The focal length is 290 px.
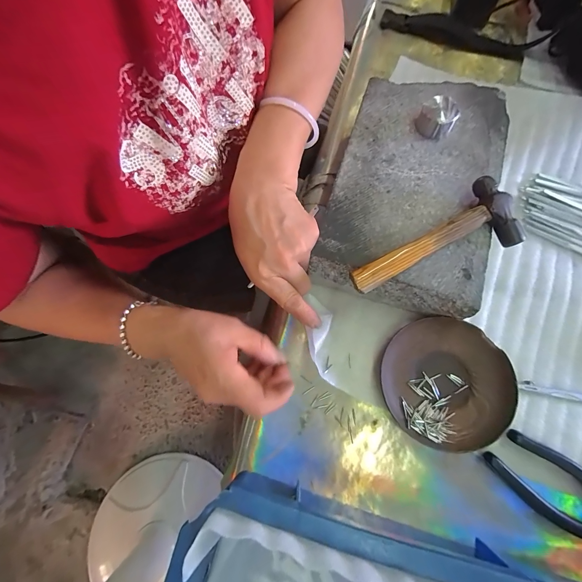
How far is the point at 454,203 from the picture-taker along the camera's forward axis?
27.0 cm

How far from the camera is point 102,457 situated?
0.768 m

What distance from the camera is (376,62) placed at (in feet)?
1.335

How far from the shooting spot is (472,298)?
0.795ft

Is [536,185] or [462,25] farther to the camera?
[462,25]

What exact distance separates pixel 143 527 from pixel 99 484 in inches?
8.58

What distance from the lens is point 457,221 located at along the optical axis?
24.8cm

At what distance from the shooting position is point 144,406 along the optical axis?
2.661ft

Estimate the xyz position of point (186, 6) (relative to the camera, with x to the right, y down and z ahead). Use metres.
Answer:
(-0.066, -0.181, 0.182)

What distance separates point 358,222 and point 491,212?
0.112m

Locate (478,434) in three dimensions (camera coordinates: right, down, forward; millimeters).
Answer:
(165, 127, 254)

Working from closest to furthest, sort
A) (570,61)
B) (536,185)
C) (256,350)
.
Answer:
(256,350), (536,185), (570,61)

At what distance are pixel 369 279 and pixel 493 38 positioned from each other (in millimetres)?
452

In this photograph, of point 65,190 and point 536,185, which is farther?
point 536,185

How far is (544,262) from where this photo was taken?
1.000 ft

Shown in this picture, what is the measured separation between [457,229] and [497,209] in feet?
0.127

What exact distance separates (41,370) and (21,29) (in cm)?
97.8

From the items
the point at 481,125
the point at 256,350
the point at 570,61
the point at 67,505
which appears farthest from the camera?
the point at 67,505

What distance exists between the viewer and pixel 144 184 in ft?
0.750

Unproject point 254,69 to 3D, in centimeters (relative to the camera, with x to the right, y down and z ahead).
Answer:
(-3.0, -18.1, 23.4)

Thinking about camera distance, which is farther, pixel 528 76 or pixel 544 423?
pixel 528 76

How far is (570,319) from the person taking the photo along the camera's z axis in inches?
11.24
